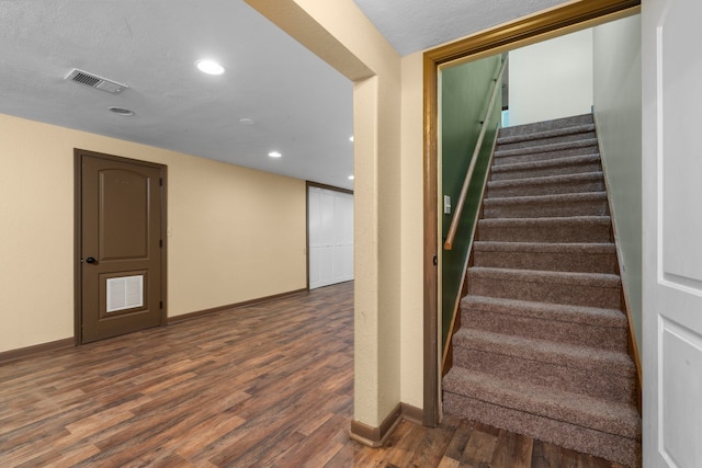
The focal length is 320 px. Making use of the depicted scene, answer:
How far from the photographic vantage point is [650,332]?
118 cm

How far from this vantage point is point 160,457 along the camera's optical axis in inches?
66.9

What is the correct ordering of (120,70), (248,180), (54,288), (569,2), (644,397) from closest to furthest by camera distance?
(644,397) → (569,2) → (120,70) → (54,288) → (248,180)

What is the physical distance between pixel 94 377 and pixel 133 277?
156 cm

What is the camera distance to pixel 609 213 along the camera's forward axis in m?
2.59

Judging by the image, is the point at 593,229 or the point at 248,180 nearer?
the point at 593,229

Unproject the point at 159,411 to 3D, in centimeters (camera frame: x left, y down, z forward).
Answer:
(128, 118, 216)

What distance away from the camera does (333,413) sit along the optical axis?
210cm

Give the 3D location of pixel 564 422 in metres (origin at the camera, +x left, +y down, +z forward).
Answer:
(-1.13, 1.00, 1.72)

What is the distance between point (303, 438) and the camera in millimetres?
1842

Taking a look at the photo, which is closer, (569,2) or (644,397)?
(644,397)

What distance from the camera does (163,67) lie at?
2.18 meters

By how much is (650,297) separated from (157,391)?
3.00m

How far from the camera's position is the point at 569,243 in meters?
2.41

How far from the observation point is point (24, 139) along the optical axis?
124 inches

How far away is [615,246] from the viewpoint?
2.22 metres

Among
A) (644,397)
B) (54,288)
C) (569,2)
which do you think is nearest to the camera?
(644,397)

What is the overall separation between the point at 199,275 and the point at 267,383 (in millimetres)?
2733

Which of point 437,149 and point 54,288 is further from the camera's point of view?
point 54,288

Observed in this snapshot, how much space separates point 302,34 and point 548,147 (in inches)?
121

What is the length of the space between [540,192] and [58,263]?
194 inches

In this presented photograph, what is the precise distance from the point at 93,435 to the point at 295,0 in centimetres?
253

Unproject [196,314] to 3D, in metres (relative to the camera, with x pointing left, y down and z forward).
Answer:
(2.22, 1.15, 4.66)
